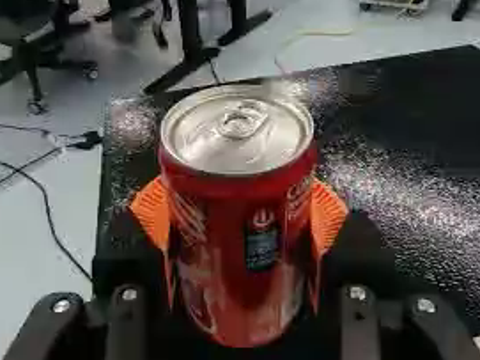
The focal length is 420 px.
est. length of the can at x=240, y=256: 11.4 cm.
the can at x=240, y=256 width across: 5.1 cm.
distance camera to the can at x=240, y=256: 15.2 cm.
